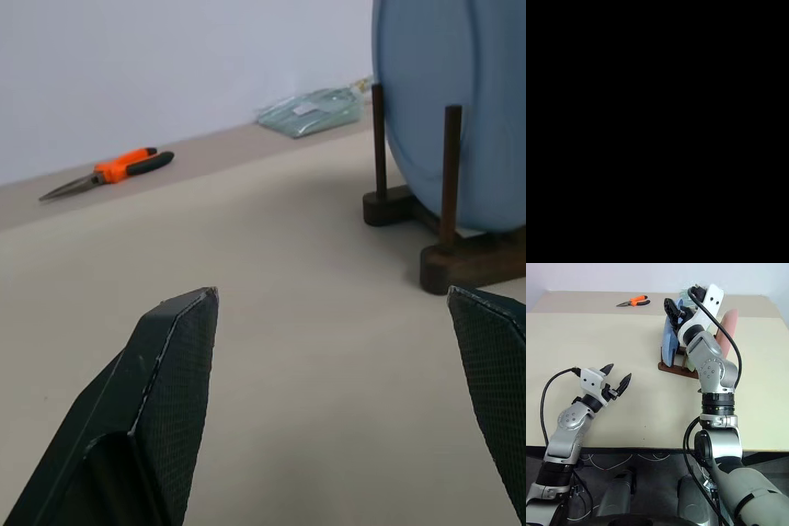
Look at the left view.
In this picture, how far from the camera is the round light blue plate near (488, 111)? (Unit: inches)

~7.3 in

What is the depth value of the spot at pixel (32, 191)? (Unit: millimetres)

~533 mm

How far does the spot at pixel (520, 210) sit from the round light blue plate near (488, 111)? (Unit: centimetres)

~5.4 cm

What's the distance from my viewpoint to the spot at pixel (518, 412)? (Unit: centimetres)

~6.8 cm

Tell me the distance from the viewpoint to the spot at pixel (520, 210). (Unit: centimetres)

~20.5 cm

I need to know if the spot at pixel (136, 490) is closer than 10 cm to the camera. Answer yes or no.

Yes

